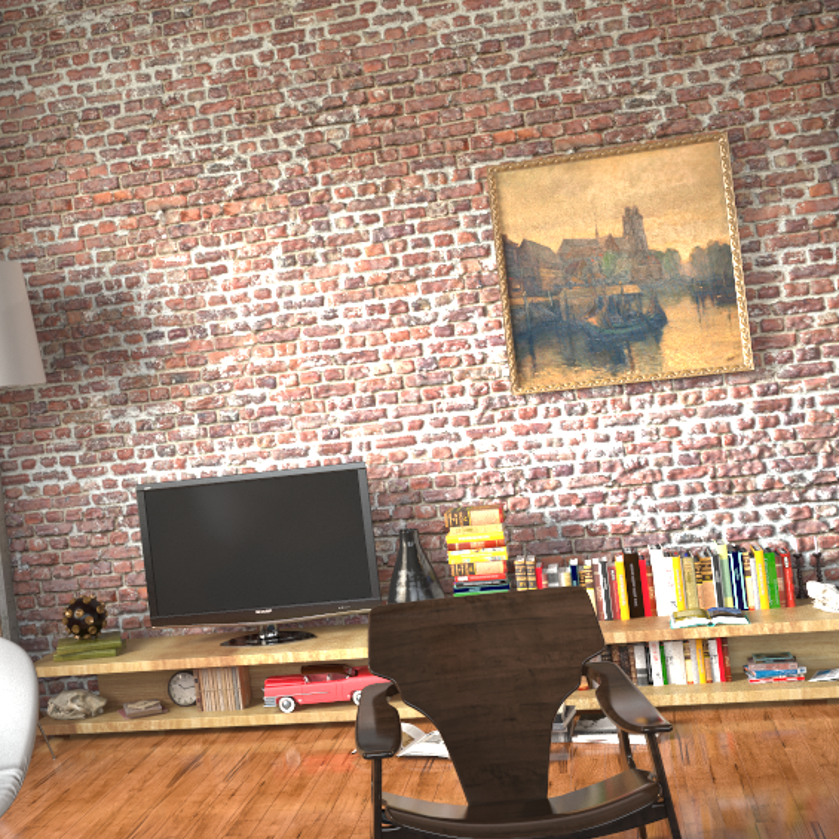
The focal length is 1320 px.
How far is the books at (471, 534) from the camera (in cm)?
596.5
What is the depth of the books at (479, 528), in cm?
597.4
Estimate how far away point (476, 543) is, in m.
5.952
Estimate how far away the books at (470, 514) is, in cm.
598.1
